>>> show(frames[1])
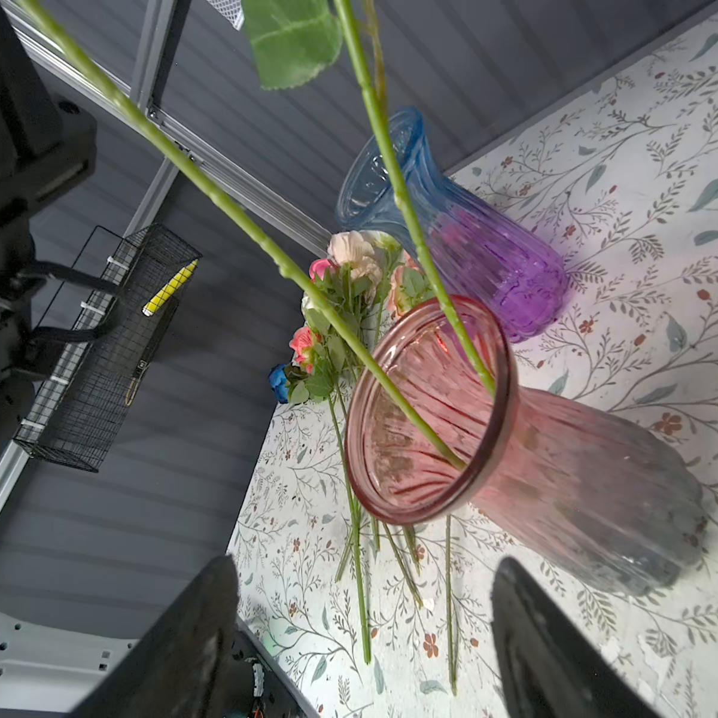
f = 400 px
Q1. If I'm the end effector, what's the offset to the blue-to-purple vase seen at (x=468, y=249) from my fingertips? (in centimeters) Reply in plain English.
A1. That's 9.3 centimeters to the right, 0.6 centimeters up and 27.6 centimeters forward.

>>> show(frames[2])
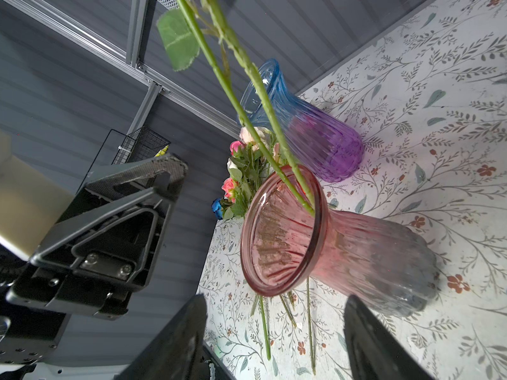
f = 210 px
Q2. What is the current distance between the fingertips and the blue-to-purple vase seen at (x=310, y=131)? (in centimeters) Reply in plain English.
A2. That's about 27.4 centimeters.

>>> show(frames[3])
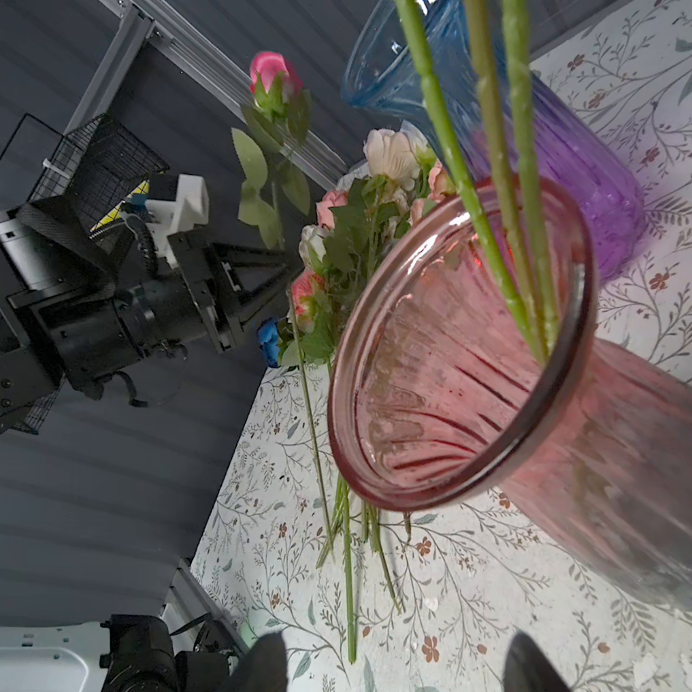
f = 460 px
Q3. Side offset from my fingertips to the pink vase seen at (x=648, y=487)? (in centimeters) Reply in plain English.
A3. It's 9.2 centimeters to the right.

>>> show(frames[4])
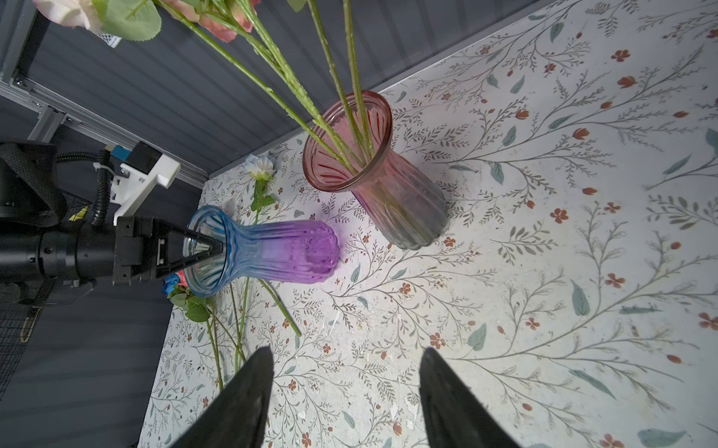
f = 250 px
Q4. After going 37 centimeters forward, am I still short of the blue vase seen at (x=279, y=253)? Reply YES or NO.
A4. NO

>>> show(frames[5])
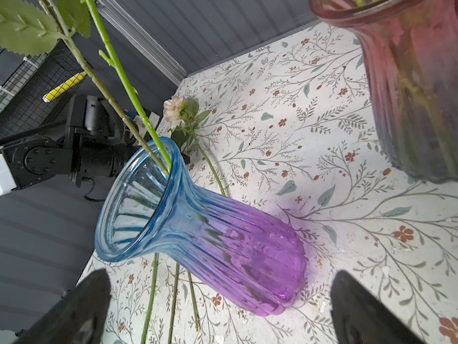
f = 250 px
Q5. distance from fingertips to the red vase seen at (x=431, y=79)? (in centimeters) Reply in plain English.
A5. 19.5 centimeters away.

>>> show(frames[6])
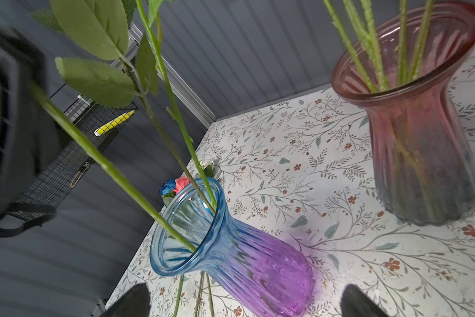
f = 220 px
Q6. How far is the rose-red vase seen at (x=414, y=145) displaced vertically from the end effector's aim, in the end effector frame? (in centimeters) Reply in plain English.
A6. Around 1.9 centimeters up, I think.

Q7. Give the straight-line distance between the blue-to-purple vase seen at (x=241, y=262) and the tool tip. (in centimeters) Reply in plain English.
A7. 14.4 centimeters from the fingertips.

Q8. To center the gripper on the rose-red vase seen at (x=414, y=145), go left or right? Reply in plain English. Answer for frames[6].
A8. The answer is right.

